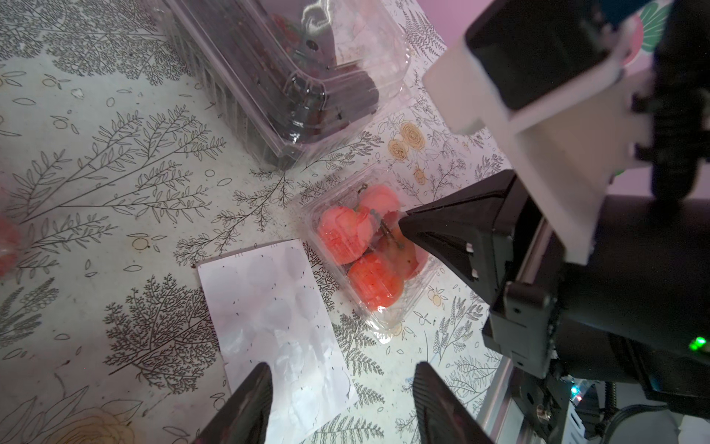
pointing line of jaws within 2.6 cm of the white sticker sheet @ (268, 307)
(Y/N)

N

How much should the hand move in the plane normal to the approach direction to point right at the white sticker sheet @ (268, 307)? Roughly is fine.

Go 5 cm left and 3 cm down.

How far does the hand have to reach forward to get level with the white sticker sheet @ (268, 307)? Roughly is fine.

About 6 cm along the axis.

